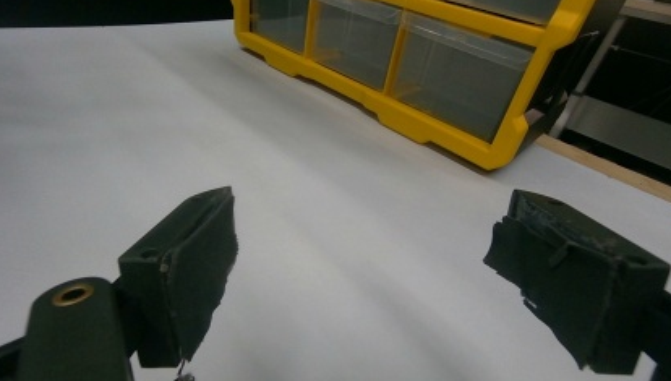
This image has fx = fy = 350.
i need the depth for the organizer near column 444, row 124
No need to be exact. 32 centimetres.
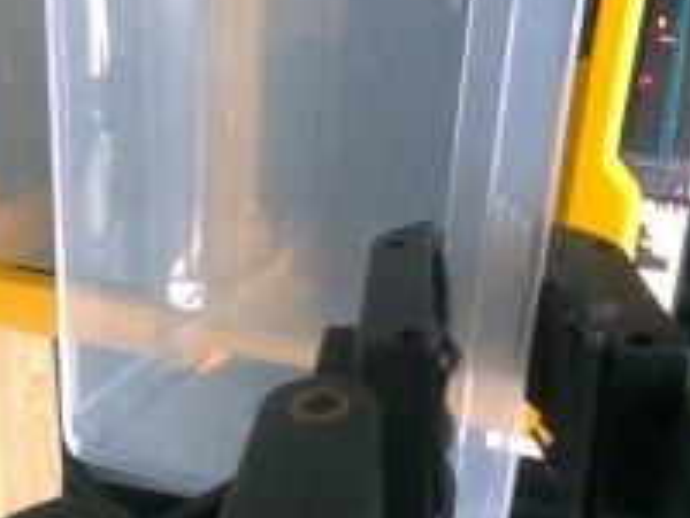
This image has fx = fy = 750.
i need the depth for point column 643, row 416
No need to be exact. 8 centimetres.
